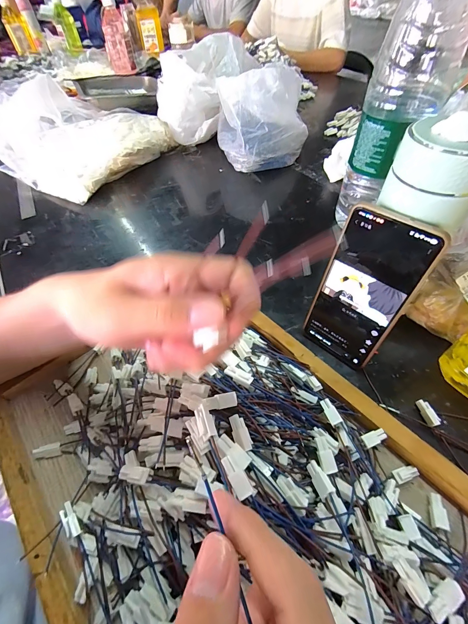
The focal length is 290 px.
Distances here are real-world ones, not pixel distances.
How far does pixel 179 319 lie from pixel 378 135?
38.0cm

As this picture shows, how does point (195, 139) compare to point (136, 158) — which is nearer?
point (136, 158)

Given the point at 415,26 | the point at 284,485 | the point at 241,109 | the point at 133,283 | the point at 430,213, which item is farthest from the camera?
the point at 241,109

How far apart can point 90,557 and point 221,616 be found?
0.613 ft

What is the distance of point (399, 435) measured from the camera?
0.878ft

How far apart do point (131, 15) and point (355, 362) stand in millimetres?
1971

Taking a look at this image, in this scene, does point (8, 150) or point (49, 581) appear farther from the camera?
point (8, 150)

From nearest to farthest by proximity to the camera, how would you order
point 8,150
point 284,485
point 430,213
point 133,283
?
point 133,283, point 284,485, point 430,213, point 8,150

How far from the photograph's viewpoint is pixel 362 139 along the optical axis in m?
0.380

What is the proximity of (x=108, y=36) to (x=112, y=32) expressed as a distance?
0.043 meters

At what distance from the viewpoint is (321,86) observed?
3.808 ft

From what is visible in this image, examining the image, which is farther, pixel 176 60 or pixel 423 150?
pixel 176 60

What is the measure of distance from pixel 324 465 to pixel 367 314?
147 millimetres

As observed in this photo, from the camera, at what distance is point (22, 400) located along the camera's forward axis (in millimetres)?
312

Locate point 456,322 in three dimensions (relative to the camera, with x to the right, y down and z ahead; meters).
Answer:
(0.252, 0.011, 0.331)

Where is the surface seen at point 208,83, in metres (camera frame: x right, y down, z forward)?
(-0.056, -0.497, 0.609)

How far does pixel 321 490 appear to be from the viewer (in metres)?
0.208

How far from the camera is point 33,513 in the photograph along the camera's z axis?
0.786ft

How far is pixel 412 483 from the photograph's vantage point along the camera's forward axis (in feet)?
0.857

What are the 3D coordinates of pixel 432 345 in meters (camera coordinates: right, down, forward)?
(0.249, 0.042, 0.366)

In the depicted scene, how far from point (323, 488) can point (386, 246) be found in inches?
13.32

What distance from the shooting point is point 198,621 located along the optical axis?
0.095 m

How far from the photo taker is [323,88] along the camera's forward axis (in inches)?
45.92
